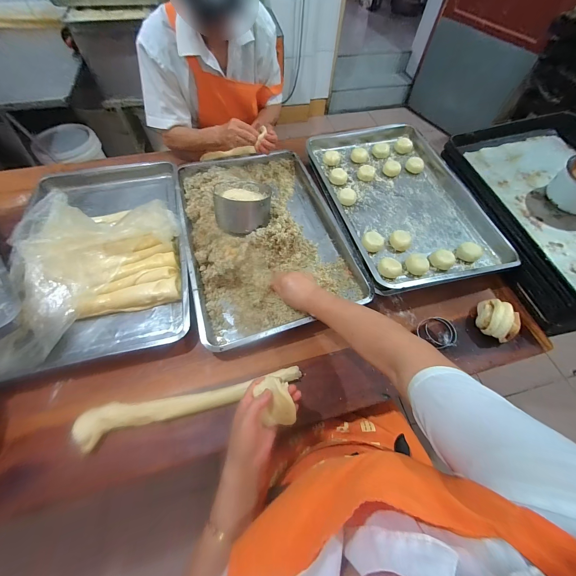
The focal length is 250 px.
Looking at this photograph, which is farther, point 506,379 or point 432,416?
point 506,379

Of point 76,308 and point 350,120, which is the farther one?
point 350,120

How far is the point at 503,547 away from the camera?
158 mm

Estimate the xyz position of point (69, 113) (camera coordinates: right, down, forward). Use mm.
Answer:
(-1168, -937, 1356)

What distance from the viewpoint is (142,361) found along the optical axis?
53.8 centimetres

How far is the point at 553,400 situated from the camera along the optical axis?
113.6cm

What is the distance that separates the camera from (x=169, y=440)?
0.465 m

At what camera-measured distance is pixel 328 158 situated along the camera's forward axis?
0.810 m

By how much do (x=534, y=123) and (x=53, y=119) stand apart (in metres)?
2.115

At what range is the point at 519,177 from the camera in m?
0.743

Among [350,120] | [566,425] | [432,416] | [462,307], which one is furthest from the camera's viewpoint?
[350,120]

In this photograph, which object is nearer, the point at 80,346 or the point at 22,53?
the point at 80,346

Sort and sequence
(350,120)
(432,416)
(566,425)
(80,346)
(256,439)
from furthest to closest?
(350,120) > (566,425) > (80,346) > (256,439) > (432,416)

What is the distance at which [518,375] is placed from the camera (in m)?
1.215

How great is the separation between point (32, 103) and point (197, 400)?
140.9cm

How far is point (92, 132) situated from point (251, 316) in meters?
1.670

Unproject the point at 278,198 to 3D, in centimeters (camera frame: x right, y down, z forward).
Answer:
(-3.0, -27.1, 77.0)

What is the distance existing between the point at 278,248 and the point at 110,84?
1584mm

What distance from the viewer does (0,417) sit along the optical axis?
45.8cm

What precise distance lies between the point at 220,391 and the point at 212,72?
33.59 inches

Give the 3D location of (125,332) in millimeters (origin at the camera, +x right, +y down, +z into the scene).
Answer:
(-363, 98, 564)

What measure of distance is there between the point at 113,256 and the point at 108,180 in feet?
1.007

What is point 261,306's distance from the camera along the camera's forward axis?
1.931 feet
